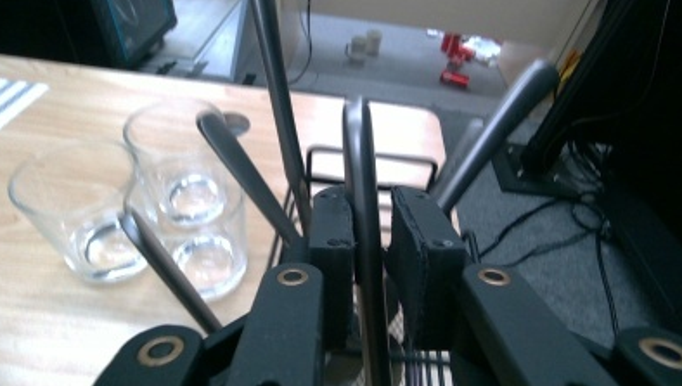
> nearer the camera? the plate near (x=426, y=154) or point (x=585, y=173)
Can't see any plate.
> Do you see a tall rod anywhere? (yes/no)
Yes.
